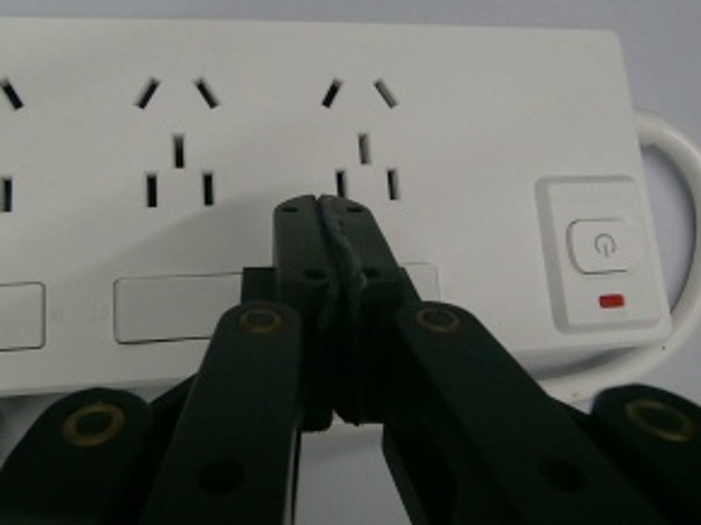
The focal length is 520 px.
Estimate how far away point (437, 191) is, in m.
0.124
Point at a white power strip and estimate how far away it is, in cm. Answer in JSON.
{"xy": [34, 169], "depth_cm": 11.4}
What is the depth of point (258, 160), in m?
0.120
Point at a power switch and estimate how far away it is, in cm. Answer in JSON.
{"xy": [605, 251], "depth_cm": 12.4}
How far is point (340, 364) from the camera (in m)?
0.081
